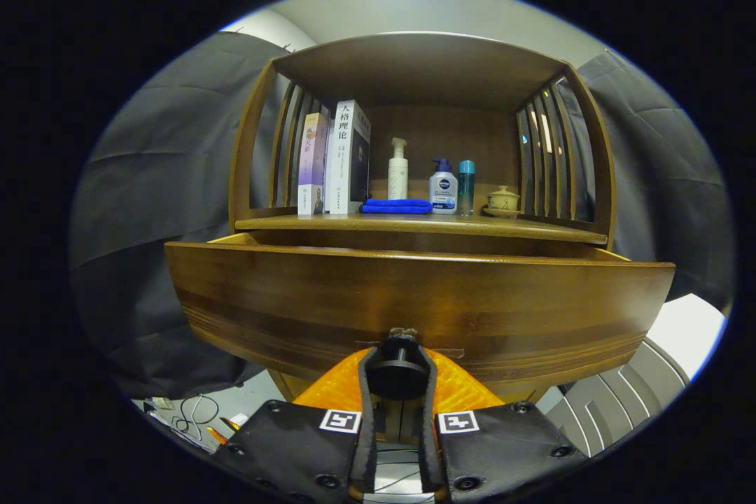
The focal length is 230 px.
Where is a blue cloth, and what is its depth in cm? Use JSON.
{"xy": [378, 205], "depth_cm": 43.8}
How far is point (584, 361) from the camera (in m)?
0.147
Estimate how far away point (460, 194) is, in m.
0.488
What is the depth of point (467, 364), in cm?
15.6
